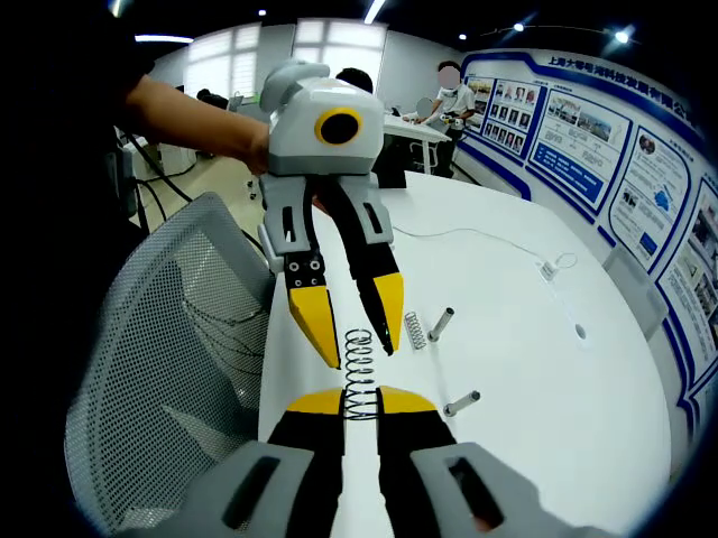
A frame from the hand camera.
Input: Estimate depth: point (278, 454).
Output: Approximately 5.0 cm
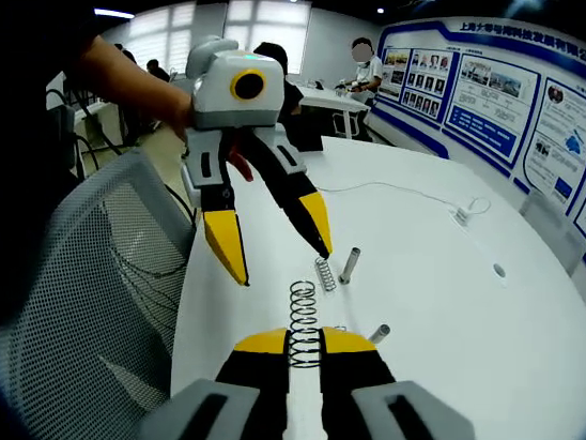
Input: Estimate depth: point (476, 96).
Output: Approximately 157.8 cm
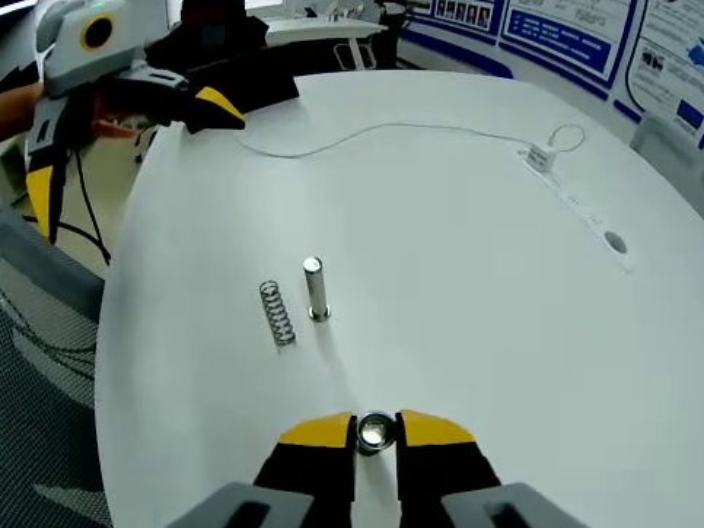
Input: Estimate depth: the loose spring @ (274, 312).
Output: Approximately 21.9 cm
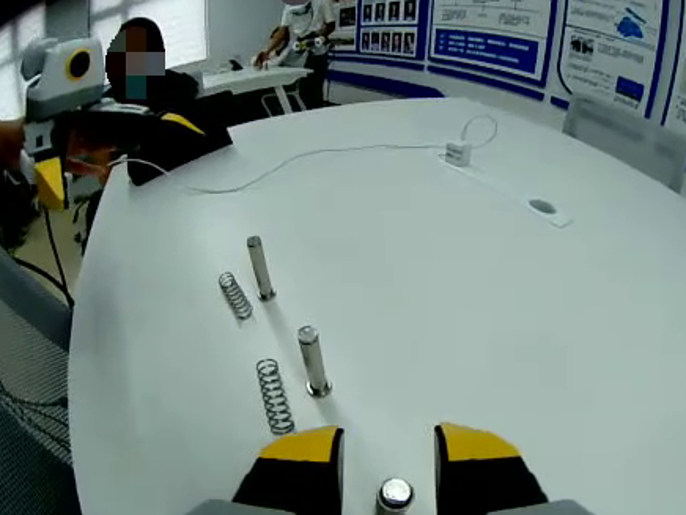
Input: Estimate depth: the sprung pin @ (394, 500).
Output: Approximately 10.3 cm
